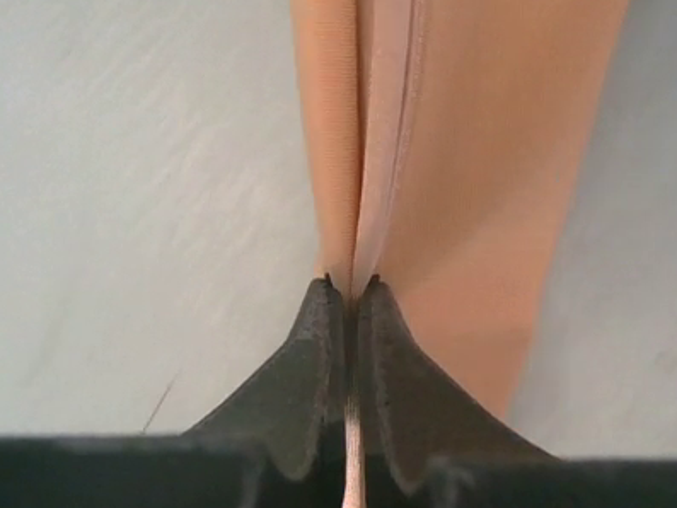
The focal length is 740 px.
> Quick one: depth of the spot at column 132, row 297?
21.4 cm
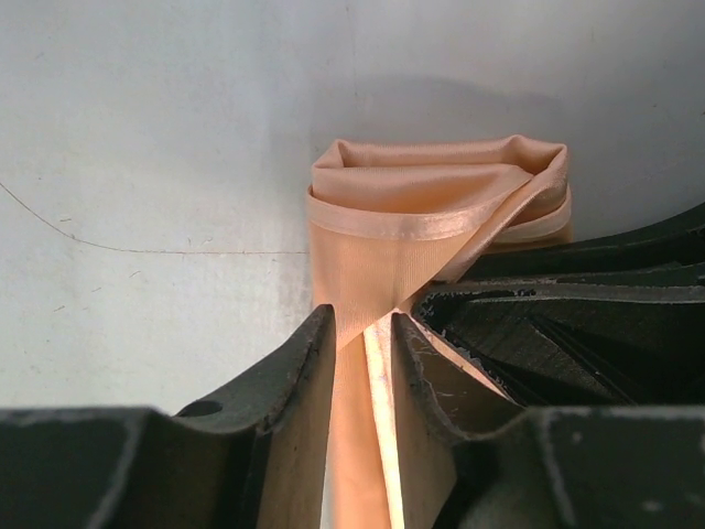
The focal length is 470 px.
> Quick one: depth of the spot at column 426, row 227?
13.8 cm
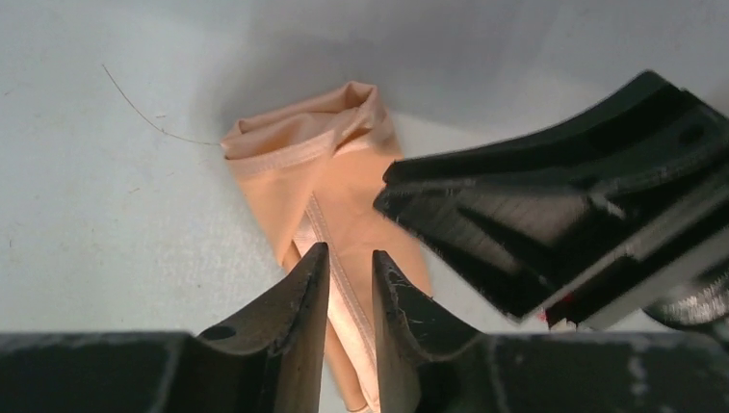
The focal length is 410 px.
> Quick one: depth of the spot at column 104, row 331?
22.3 cm
